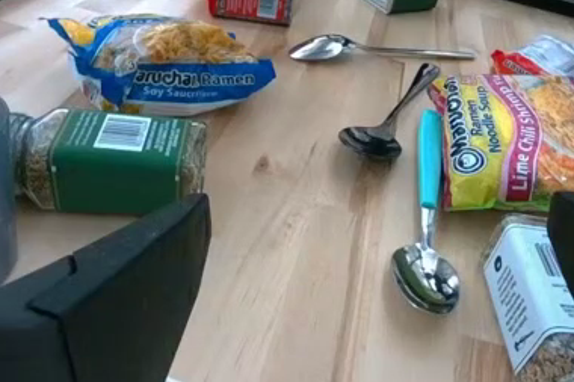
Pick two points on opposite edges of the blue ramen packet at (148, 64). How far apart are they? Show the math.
Actual size ~ 13.1 cm
Edges: (75, 59), (273, 73)
Apparent size = sqrt((273 - 75)**2 + (73 - 59)**2) = 198 px
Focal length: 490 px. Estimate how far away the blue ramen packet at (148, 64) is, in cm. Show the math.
Depth = focal length * actual size / apparent size = 490 * 13.1 / 198 = 32.4 cm
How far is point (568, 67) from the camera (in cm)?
45.2
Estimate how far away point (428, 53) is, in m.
0.498
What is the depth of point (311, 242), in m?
0.278
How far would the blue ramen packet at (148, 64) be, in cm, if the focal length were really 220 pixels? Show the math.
Depth = focal length * actual size / apparent size = 220 * 13.1 / 198 = 14.6 cm
